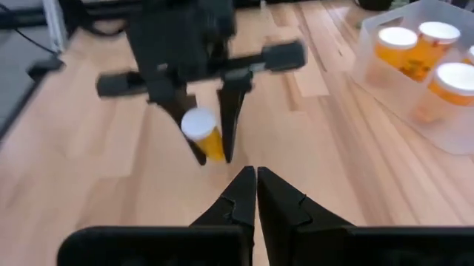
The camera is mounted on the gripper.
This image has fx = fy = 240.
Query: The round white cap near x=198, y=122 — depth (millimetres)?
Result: about 208 mm
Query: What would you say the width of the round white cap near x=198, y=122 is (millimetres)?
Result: about 30 mm
